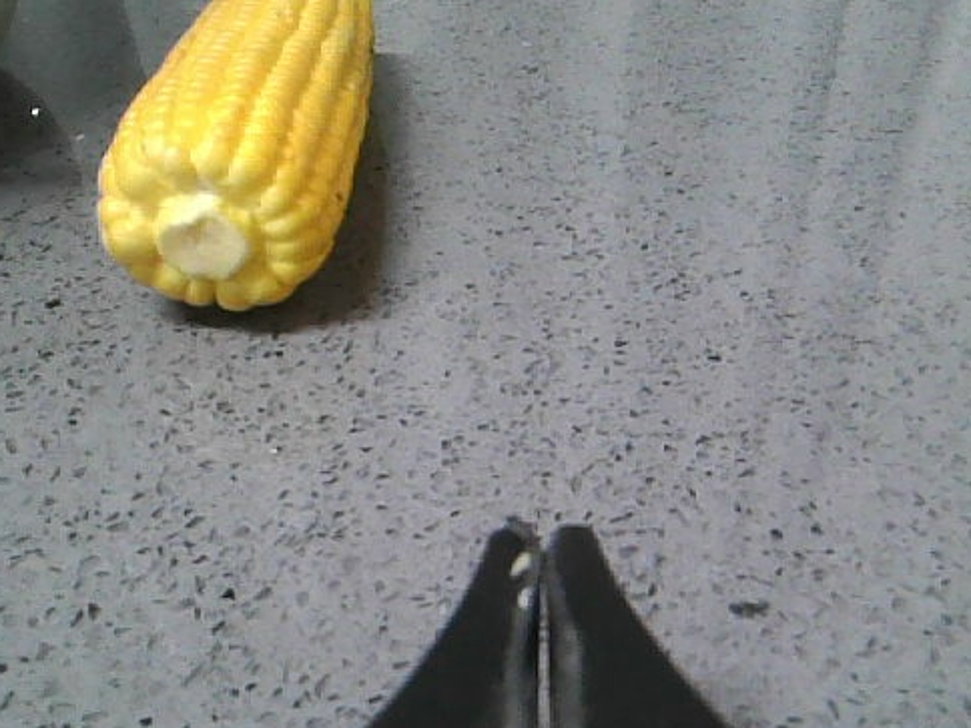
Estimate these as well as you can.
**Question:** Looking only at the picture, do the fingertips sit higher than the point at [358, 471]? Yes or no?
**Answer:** No.

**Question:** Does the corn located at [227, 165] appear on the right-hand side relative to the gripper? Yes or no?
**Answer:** no

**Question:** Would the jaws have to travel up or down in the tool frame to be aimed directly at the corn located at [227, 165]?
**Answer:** Up.

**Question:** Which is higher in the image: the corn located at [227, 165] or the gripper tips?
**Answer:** The corn located at [227, 165].

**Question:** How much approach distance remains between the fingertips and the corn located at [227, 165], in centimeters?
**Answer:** Roughly 9.8 cm.

